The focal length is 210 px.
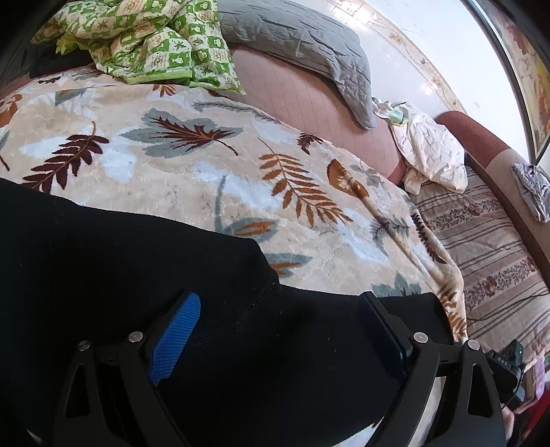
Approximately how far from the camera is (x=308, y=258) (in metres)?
0.201

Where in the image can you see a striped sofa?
(492, 261)

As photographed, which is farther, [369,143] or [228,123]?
[369,143]

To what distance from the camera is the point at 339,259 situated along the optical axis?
0.734 ft

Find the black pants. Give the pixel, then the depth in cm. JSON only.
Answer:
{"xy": [131, 261], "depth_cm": 9.8}

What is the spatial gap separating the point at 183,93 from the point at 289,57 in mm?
294

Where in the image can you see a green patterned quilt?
(155, 45)

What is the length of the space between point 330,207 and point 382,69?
805 millimetres

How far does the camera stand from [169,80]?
0.282m

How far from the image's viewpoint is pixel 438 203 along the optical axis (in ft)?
1.785

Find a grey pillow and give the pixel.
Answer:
(303, 45)

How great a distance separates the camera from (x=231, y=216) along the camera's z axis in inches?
6.96

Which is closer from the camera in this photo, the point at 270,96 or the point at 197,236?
the point at 197,236

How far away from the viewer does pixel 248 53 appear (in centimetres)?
38.9

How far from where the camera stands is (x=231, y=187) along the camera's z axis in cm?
20.1

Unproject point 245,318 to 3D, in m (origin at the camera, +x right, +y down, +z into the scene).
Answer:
(-0.017, 0.049, 0.120)

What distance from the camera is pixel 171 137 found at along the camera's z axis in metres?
0.204

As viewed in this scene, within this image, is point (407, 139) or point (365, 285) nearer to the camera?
point (365, 285)

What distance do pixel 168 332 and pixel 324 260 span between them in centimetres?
16.7

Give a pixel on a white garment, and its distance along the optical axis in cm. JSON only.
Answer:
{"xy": [430, 155], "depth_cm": 53.0}

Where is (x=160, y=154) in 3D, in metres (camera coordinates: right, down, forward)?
(-0.113, -0.081, 0.179)

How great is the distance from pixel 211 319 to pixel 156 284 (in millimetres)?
36
